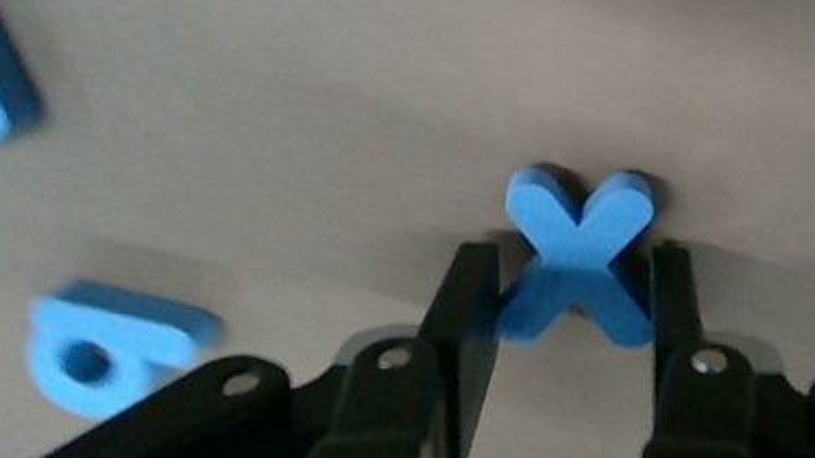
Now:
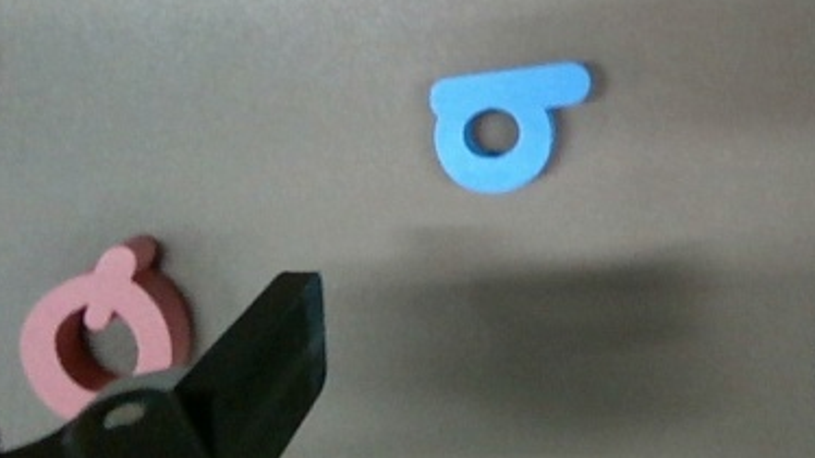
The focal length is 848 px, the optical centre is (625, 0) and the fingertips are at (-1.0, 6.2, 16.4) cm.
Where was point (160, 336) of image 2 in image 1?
out of view
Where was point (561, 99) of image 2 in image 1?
[159, 356]
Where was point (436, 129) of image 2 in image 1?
[34, 344]
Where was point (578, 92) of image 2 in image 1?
[177, 354]
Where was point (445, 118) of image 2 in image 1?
[44, 336]
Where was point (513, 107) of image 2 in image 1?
[112, 348]
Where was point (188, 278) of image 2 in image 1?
out of view
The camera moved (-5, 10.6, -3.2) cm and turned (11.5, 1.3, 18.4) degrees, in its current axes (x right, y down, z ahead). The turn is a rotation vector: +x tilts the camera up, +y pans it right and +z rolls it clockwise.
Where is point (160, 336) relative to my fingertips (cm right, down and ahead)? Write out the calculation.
Same point in image 1: out of view, so can't triangulate
Depth ≈ 17.8 cm
Right of the camera = (x - centre x) × depth / focal length = (160 - 625) × 17.8 / 848 = -9.8 cm
Down from the camera = (y - centre y) × depth / focal length = (336 - 0) × 17.8 / 848 = 7.1 cm
From the fingertips = (right, down, depth) - fingertips = (-9.8, 7.1, 17.8) - (-1.0, 6.2, 16.4) = (-8.8, 0.9, 1.4) cm
Would the fingertips close on that exact spot? no
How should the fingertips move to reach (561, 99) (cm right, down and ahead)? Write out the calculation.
Same point in image 1: (159, 356)
Lens distortion: small
Without the rotation = (159, 356) rotated by (-11.5, -1.3, -18.4) degrees = (255, 742)
Parallax in y = 742 - 99 = 643 px
Pixels from centre = 742 - 0 = 742 px
Depth = (focal length × move down - pixels from centre × move ahead) / parallax = (848 × 10.6 - 742 × (-3.2)) / 643 = (8988.8 - (-2374.4)) / 643 = 11363.2 / 643 = 17.7 cm
Right of the camera = (x - centre x) × depth / focal length = (561 - 625) × 17.7 / 848 = -1.3 cm
Down from the camera = (y - centre y) × depth / focal length = (99 - 0) × 17.7 / 848 = 2.1 cm
From the fingertips = (right, down, depth) - fingertips = (-1.3, 2.1, 17.7) - (-1.0, 6.2, 16.4) = (-0.3, -4.1, 1.3) cm
Would the fingertips close on that exact spot? no
